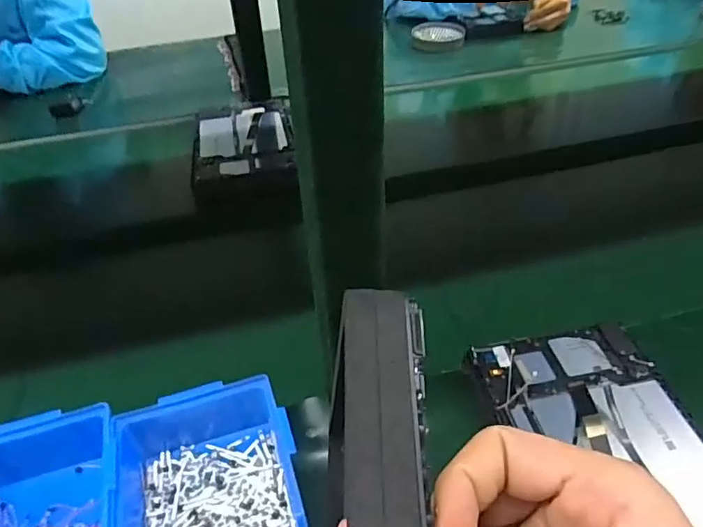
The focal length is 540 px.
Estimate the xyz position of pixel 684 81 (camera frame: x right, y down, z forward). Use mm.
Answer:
(980, -537, 1576)

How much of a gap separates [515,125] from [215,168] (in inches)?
33.40

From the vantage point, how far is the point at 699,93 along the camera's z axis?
1.542 metres

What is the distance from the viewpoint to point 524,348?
488 millimetres

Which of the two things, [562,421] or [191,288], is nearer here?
[562,421]

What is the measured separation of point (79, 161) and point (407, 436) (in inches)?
48.76

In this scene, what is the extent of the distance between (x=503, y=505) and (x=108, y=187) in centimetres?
149.3

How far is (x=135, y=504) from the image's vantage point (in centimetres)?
40.0

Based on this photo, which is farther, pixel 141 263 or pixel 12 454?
pixel 141 263

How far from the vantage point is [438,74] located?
109.9cm

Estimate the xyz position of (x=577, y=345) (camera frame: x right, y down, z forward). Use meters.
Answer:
(0.206, 0.075, 0.490)

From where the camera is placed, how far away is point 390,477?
0.530 feet

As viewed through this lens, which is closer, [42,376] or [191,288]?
[42,376]

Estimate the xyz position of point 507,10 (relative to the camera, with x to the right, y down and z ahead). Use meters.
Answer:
(0.351, -0.571, 1.206)

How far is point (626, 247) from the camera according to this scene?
24.38 inches

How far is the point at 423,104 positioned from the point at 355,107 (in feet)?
4.465

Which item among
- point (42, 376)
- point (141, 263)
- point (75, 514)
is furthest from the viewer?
point (141, 263)

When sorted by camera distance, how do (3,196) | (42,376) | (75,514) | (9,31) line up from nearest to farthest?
(75,514) < (42,376) < (9,31) < (3,196)

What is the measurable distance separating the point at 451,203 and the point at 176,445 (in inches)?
33.32

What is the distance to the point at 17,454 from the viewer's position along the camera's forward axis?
43.2 centimetres

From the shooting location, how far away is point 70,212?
1373 mm

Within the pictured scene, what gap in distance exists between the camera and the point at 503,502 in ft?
0.628

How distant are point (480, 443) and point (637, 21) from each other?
1.728 meters
